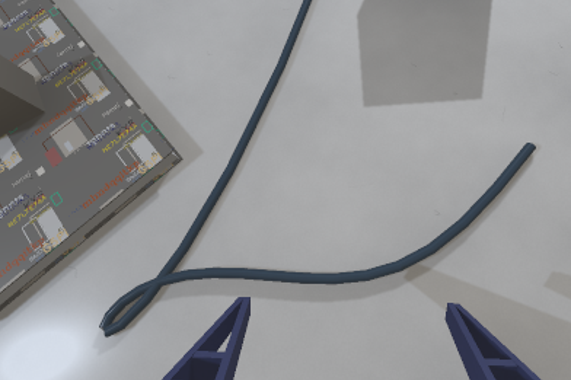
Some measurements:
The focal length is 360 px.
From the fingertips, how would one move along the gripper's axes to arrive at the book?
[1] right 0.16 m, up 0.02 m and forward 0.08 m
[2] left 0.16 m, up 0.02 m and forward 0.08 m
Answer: 2
